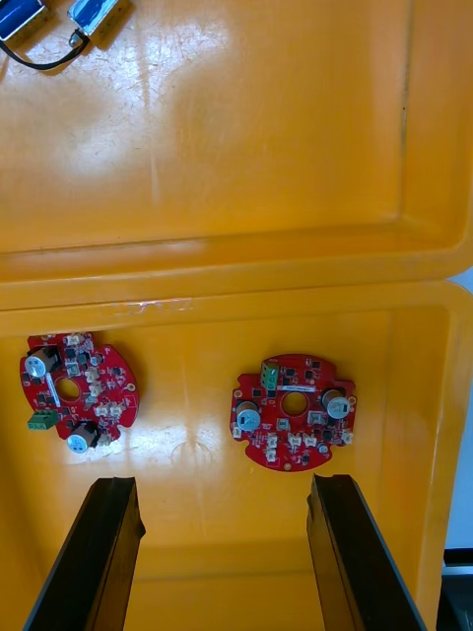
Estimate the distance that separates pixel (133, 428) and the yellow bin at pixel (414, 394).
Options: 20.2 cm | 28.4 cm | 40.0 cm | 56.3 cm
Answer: 20.2 cm
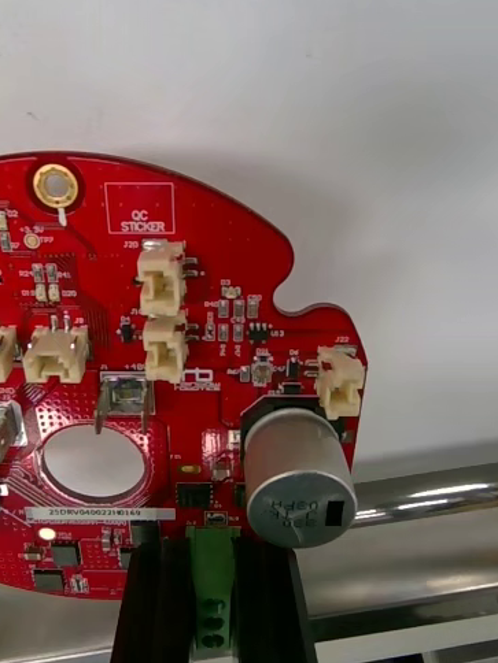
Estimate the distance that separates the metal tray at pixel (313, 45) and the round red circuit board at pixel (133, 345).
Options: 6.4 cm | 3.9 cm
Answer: 6.4 cm
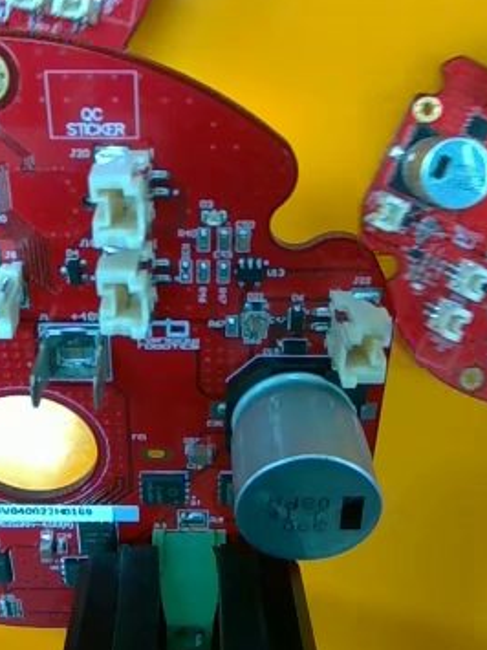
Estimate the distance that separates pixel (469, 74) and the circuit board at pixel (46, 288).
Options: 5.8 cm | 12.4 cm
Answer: 12.4 cm
